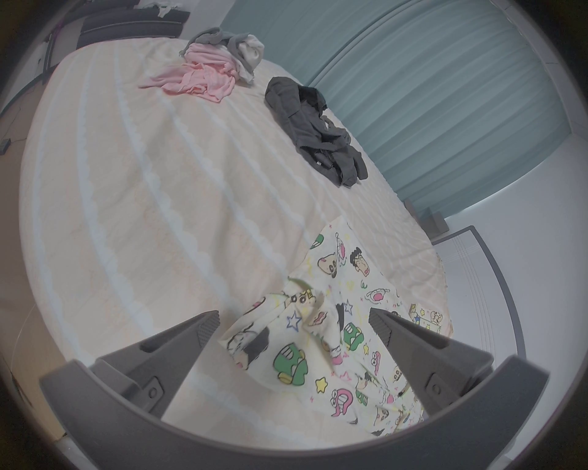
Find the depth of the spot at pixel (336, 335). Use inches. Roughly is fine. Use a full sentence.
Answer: Seen from the camera, the spot at pixel (336, 335) lies at a depth of 6 inches.
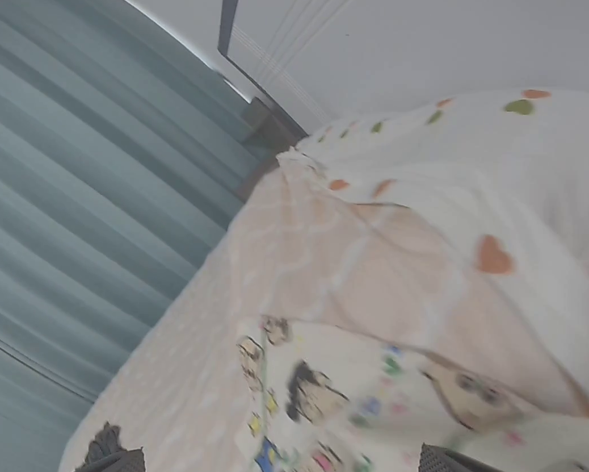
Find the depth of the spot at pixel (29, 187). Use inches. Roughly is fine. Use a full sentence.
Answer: Seen from the camera, the spot at pixel (29, 187) lies at a depth of 40 inches.
